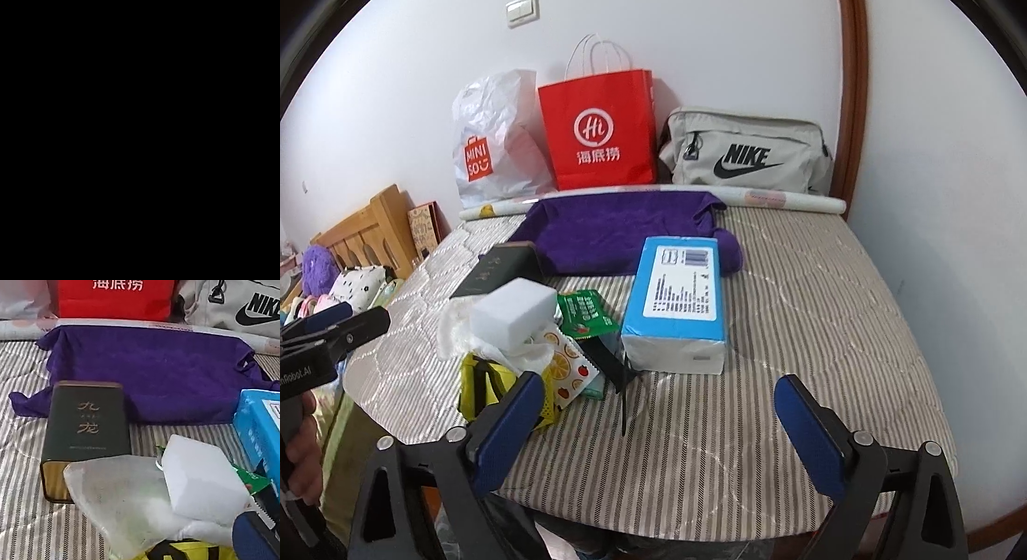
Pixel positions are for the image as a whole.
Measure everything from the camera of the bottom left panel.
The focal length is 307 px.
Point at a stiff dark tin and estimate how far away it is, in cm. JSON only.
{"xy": [84, 435], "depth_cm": 27.4}
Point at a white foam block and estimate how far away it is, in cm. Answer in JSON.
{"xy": [203, 480], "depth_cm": 20.1}
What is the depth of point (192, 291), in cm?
57.5
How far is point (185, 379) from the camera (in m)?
0.462
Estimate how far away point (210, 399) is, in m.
0.376
